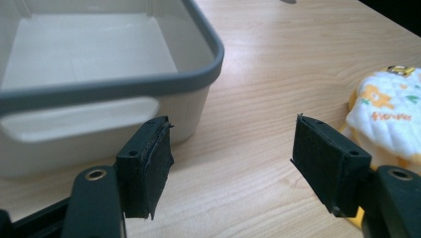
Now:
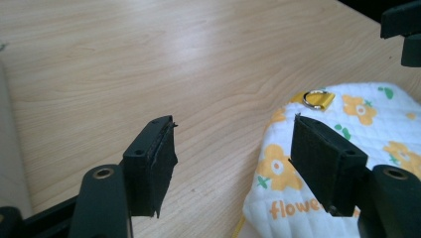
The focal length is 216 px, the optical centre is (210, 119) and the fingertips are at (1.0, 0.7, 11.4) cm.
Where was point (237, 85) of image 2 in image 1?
[319, 68]
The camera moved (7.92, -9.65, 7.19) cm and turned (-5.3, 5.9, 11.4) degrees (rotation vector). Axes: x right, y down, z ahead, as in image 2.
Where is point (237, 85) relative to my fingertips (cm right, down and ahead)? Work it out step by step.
In image 1: (319, 68)
Lens distortion: small
Corrected for the turn = (319, 68) rotated by (5.3, -5.9, -11.4) degrees = (282, 31)
Shift in y = 31 - 85 = -54 px
Pixels from centre = 31 - 119 = -88 px
Depth = (focal length * move down - pixels from centre * move ahead) / shift = (216 * (-9.65) - (-88) * 7.19) / (-54) = (-2084.4 - (-632.72)) / (-54) = -1451.68 / (-54) = 26.9 cm
Right of the camera = (x - centre x) * depth / focal length = (237 - 210) * 26.9 / 216 = 3.4 cm
Down from the camera = (y - centre y) * depth / focal length = (85 - 119) * 26.9 / 216 = -4.2 cm
From the fingertips = (right, down, depth) - fingertips = (3.4, -4.2, 26.9) - (1.0, 0.7, 11.4) = (2.4, -4.9, 15.5) cm
Would closing now pinch that exact spot? no
